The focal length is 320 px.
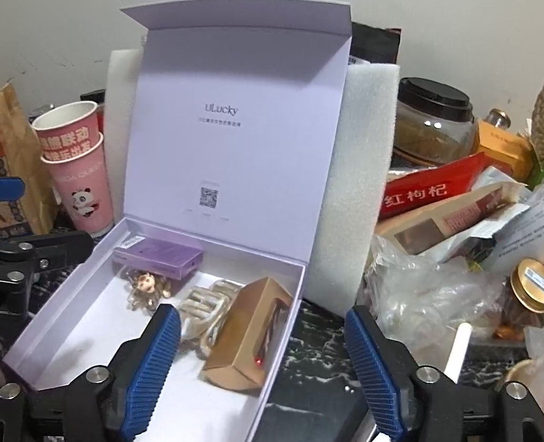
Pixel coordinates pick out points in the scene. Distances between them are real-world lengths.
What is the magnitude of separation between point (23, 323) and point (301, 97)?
0.40 metres

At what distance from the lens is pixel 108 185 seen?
39.5 centimetres

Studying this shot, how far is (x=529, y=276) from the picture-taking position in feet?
0.78

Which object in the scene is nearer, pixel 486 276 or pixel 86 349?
pixel 486 276

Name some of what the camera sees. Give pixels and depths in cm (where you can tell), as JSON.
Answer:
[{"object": "purple carton", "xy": [160, 257], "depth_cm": 31.7}, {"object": "gold box", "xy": [251, 333], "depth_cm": 25.6}, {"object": "open lilac gift box", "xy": [71, 338], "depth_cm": 28.3}, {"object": "small bear keyring", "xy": [145, 289]}]

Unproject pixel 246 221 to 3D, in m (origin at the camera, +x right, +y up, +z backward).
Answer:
(-0.026, 0.000, -0.321)

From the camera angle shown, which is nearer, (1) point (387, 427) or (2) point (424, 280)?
(1) point (387, 427)

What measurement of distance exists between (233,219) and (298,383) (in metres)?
0.17

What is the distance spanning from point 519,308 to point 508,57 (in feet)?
1.36

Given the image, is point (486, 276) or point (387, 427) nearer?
point (387, 427)

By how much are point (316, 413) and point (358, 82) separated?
29.7 centimetres

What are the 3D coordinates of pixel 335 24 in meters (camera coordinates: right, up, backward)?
(0.057, 0.172, -0.241)

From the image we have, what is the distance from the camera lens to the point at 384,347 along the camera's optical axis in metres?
0.09

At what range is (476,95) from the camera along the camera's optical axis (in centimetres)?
43.7

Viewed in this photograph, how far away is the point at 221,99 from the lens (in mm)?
300

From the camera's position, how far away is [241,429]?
235mm

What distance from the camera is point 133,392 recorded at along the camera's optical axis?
2.73 inches

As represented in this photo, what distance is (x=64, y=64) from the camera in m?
0.52
